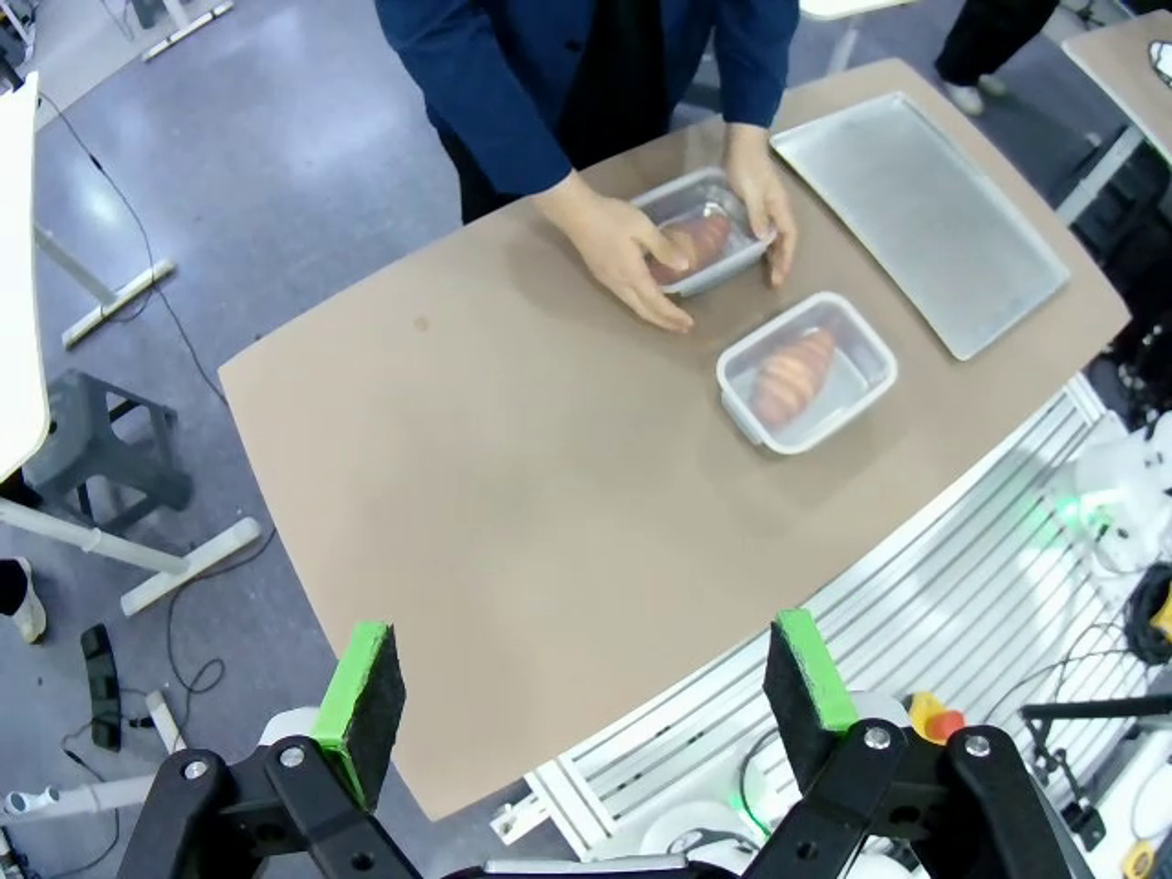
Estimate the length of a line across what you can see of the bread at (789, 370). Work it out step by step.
Physical size ≈ 6.7 cm
Edge pixels: (772, 353), (815, 396)
Size in pixels = √((815 − 772)² + (396 − 353)²) = 61 px
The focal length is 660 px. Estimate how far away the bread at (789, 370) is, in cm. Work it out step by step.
Distance = focal length × physical size / size in pixels = 660 × 6.7 / 61 = 72.5 cm
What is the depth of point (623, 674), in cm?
64.4
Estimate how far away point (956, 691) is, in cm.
75.5
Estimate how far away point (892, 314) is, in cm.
77.2
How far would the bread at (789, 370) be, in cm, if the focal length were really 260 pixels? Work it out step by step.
Distance = focal length × physical size / size in pixels = 260 × 6.7 / 61 = 28.6 cm
